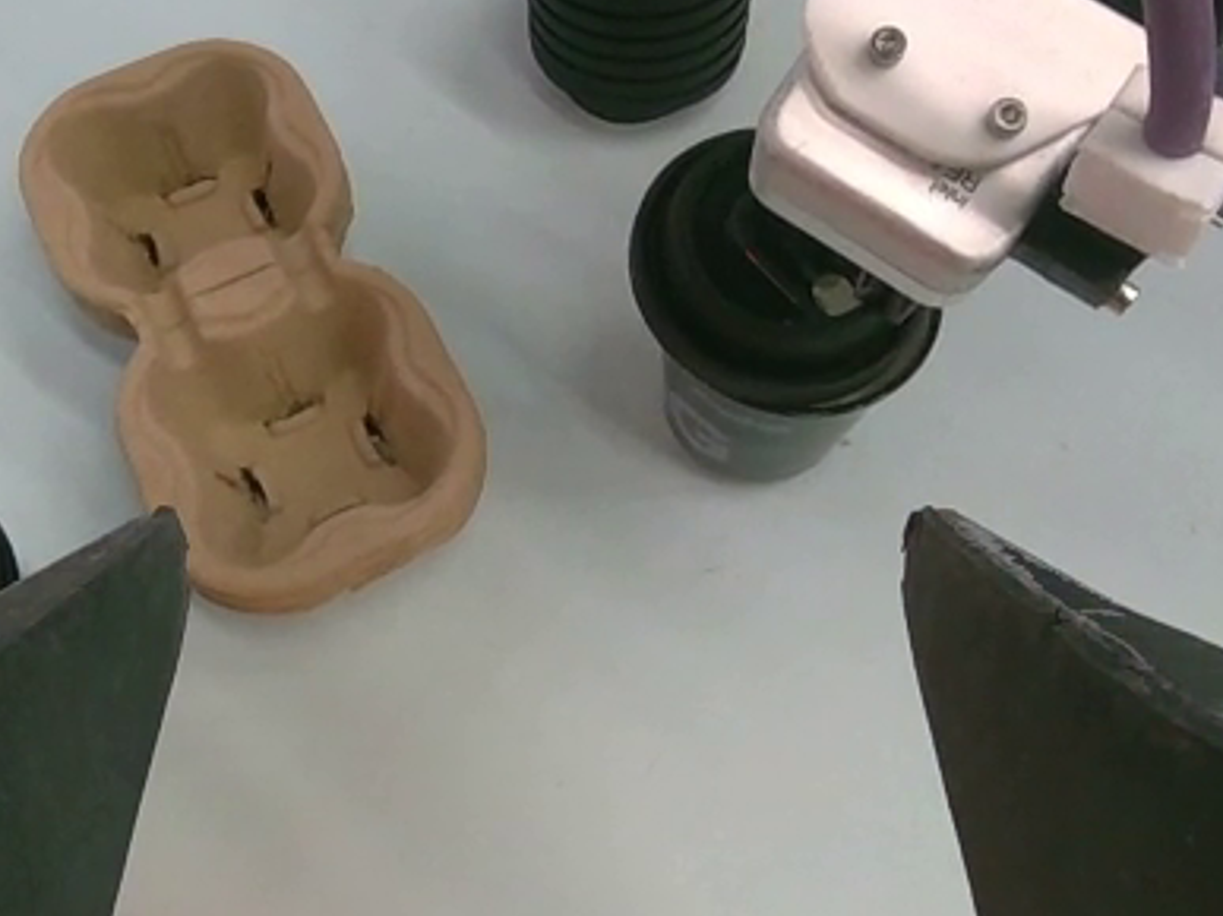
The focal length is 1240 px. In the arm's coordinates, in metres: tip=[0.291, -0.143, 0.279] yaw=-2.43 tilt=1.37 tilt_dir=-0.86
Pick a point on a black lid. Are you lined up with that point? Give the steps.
Black lid: pixel (744, 298)
Spot straight below the gripper: (573, 863)
Gap right in the image: about 0.052 m
Gap up in the image: about 0.135 m
Image right, in the arm's axes = (cos(yaw), sin(yaw)) = (cos(-2.43), sin(-2.43)) = (-0.757, -0.653)
Image up, in the arm's axes = (-sin(yaw), cos(yaw)) = (0.653, -0.757)
Move = gap right * image right + gap up * image up = 0.052 * (-0.757, -0.653) + 0.135 * (0.653, -0.757) = (0.049, -0.136) m
New position = tip + move = (0.291, -0.143) + (0.049, -0.136) = (0.340, -0.279) m
Distance to move = sqrt(0.049^2 + (-0.136)^2) = 0.145 m
Lined up (within 0.02 m)? 0.145 >= 0.02, so no
